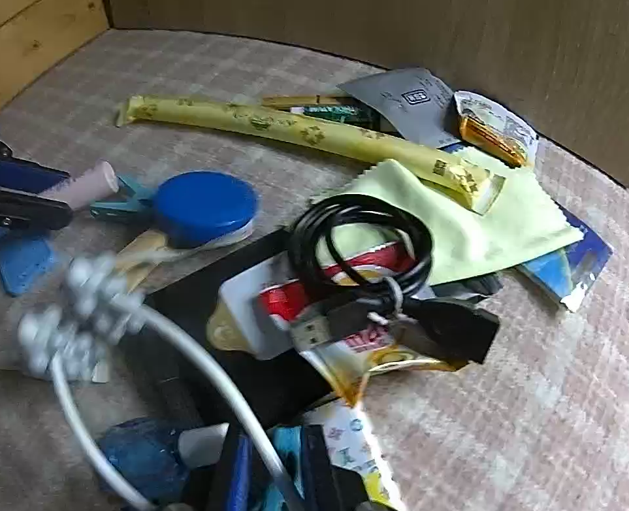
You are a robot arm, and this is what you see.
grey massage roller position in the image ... (100, 287)
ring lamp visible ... no
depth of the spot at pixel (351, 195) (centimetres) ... 16.8
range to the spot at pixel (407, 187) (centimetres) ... 18.4
